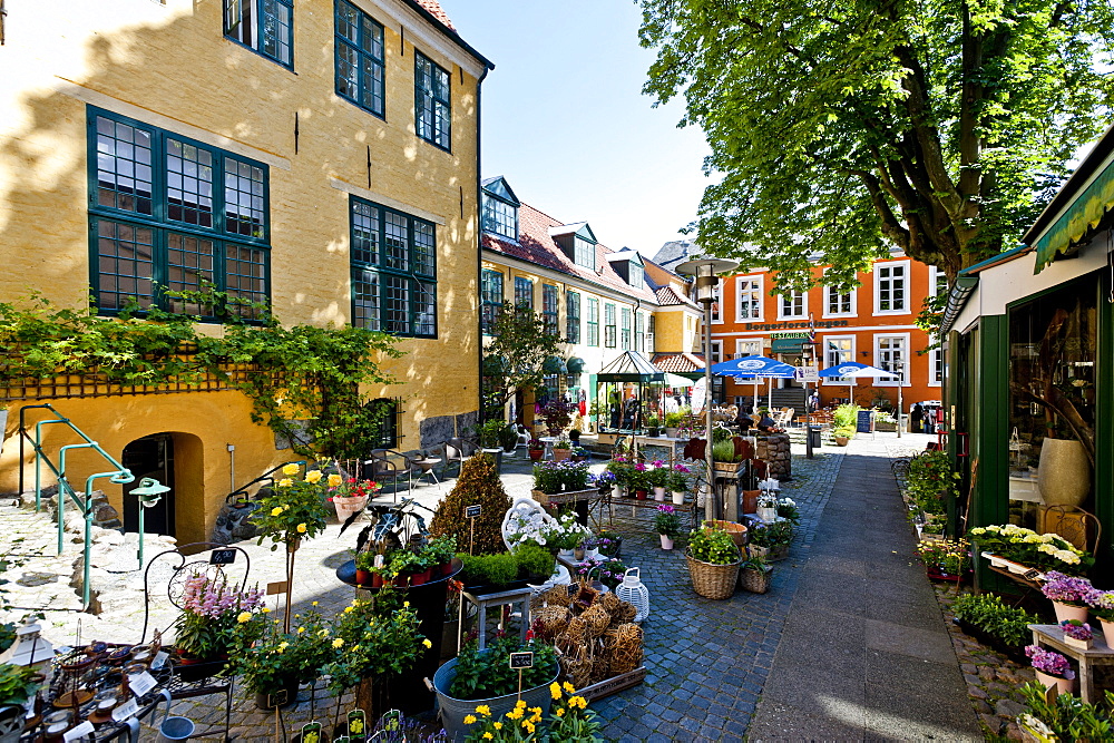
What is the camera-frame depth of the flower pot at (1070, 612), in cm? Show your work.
Opposite edges: (1054, 612), (1088, 612)
Real size parallel to the image plane ≈ 24.6 cm
Size in pixels = 1088 - 1054 = 34 px
Focal length ≈ 520 px
Distance from the camera = focal length * real size / size in pixels = 520 * 24.6 / 34 = 376.2 cm
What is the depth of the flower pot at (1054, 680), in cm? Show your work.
Opposite edges: (1036, 679), (1074, 680)
Real size parallel to the image plane ≈ 26.0 cm
Size in pixels = sqrt((1074 - 1036)^2 + (680 - 679)^2) = 38 px
Distance from the camera = focal length * real size / size in pixels = 520 * 26.0 / 38 = 355.8 cm
